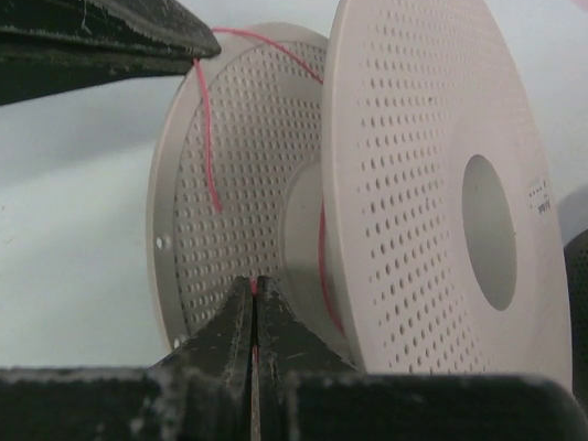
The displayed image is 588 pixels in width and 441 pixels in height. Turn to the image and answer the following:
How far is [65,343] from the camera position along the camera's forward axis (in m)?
0.213

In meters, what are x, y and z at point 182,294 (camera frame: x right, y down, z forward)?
(-0.032, 0.021, 0.134)

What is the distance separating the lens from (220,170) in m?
0.156

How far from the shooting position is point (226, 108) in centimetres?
16.5

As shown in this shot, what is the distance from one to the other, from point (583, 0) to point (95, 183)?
52.7cm

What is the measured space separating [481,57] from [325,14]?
0.740 feet

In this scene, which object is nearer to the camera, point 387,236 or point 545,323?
point 387,236

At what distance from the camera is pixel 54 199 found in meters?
0.247

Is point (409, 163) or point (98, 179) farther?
point (98, 179)

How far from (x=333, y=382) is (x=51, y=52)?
0.128 metres

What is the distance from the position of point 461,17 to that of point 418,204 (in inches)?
3.93

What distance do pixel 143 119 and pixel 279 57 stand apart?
13.0cm

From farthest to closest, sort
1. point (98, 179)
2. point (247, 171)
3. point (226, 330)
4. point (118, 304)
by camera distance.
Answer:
point (98, 179)
point (118, 304)
point (247, 171)
point (226, 330)

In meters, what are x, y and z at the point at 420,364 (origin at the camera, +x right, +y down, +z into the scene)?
(0.030, 0.034, 0.113)

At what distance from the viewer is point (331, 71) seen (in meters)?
0.105

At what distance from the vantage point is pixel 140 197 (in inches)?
10.35

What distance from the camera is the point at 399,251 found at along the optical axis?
0.114m

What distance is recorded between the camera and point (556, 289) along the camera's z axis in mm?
221

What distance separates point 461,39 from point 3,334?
0.759 feet

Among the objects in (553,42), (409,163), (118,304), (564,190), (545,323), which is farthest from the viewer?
(553,42)

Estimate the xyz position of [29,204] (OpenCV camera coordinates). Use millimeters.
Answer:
(-141, -9, 242)

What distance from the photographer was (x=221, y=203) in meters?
0.153

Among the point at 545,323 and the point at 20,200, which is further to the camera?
the point at 20,200
